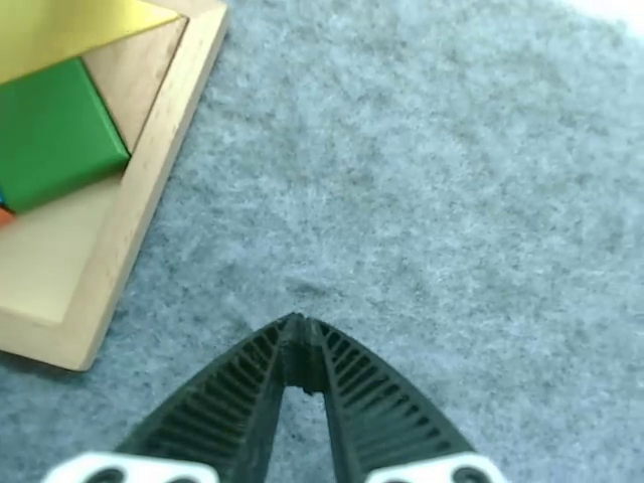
The estimated depth of the tray seen at column 149, row 210 from the camera is 14 centimetres.
The estimated depth of point column 300, row 433 from the camera is 13 centimetres.
The estimated depth of point column 303, row 289 from the camera is 14 centimetres.
The estimated depth of point column 367, row 202 from the camera is 15 centimetres.
The estimated depth of point column 468, row 59 from the camera is 17 centimetres.
The estimated depth of point column 517, row 194 from the camera is 16 centimetres.
In the depth comparison of point column 428, row 457 and point column 620, row 197, the closer one is point column 428, row 457.
Straight-line distance, the tray seen at column 149, row 210 to point column 300, row 433: 8 centimetres.
